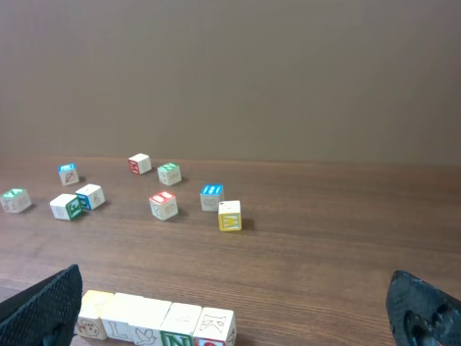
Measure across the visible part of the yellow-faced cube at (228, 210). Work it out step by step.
Actual span ≈ 4.1 cm
Edge pixels: (228, 200), (230, 231)
Span in pixels = √((230 − 228)² + (231 − 200)²) = 31 px
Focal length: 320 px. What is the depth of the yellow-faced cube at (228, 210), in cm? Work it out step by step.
Distance from the camera = focal length × actual span / span in pixels = 320 × 4.1 / 31 = 42.3 cm
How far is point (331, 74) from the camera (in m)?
0.539
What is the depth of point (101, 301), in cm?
29.9
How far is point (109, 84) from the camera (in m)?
0.655
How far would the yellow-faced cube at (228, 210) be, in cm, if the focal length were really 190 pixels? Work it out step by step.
Distance from the camera = focal length × actual span / span in pixels = 190 × 4.1 / 31 = 25.1 cm
